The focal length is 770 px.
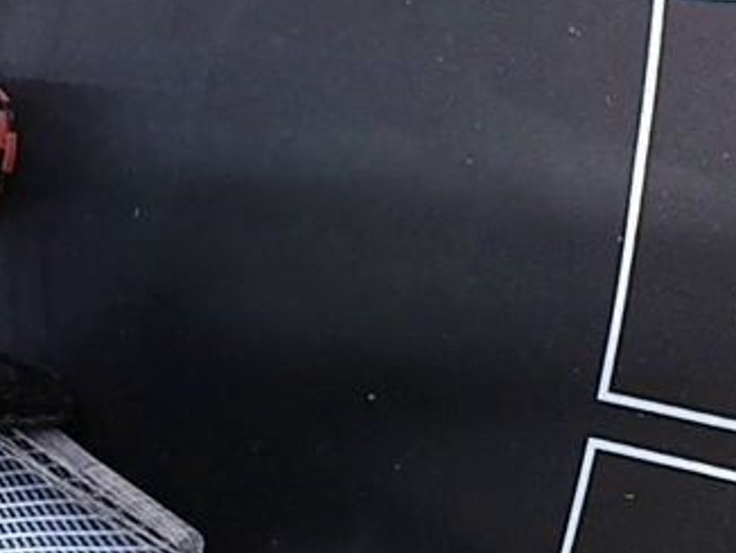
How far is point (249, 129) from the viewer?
0.15 meters

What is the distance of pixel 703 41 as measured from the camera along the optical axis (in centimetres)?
11.5

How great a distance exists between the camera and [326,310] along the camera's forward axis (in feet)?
0.46

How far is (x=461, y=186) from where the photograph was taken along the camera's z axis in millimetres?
132

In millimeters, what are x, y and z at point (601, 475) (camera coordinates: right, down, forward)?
(38, 32, 118)

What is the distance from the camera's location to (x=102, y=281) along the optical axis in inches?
6.53

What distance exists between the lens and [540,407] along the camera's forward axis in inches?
4.86

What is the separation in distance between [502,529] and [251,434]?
0.05m

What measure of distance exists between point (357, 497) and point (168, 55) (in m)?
0.10

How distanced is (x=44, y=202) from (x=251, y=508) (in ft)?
0.30

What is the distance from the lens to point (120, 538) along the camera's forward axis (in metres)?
0.15

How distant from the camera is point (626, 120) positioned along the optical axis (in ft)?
0.39

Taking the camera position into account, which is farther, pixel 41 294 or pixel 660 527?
pixel 41 294

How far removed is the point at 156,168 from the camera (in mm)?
161

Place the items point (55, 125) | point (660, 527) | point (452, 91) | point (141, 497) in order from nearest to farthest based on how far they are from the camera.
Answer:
point (660, 527) < point (452, 91) < point (141, 497) < point (55, 125)

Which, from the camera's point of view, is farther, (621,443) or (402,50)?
(402,50)

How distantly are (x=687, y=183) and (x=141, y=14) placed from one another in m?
0.12

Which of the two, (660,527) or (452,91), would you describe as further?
(452,91)

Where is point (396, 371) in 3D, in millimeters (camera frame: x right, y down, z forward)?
(5, 17, 135)

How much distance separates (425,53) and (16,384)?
0.11 metres

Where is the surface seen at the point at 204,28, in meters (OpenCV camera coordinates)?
(-0.035, -0.054, 0.158)

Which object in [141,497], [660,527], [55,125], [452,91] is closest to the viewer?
[660,527]

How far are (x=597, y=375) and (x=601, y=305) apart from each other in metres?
0.01
